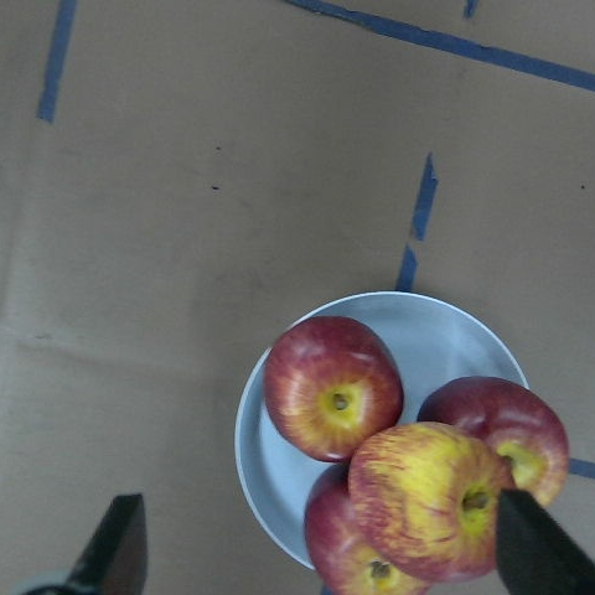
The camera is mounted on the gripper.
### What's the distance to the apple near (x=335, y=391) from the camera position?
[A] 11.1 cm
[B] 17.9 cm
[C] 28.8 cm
C

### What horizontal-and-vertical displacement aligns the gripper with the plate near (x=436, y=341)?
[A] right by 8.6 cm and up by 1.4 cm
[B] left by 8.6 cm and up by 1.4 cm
A

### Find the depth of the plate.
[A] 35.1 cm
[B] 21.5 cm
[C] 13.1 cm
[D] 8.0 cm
A

